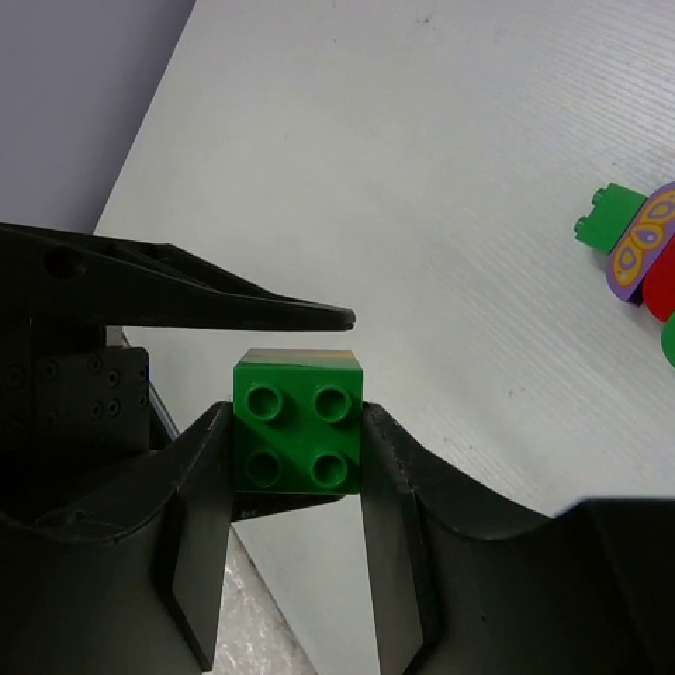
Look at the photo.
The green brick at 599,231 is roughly 0.019 meters across.
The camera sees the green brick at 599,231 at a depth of 0.275 meters.
